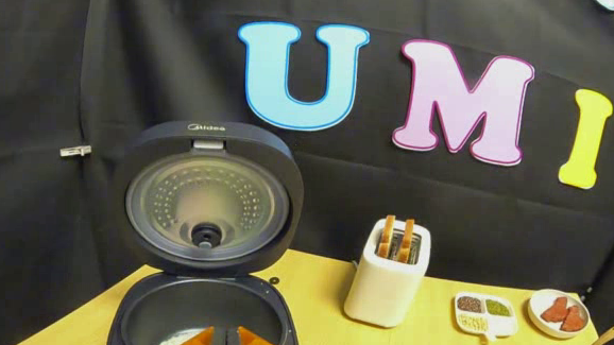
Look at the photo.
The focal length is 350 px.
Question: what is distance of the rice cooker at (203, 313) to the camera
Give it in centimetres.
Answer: Around 44.1 centimetres

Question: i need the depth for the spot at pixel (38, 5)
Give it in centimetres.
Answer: Around 62.0 centimetres

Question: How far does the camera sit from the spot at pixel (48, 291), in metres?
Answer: Around 0.751 metres

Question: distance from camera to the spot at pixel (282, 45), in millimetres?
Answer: Around 812 millimetres

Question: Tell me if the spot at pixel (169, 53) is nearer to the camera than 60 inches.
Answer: Yes

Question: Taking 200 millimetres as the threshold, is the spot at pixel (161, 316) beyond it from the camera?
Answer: Yes

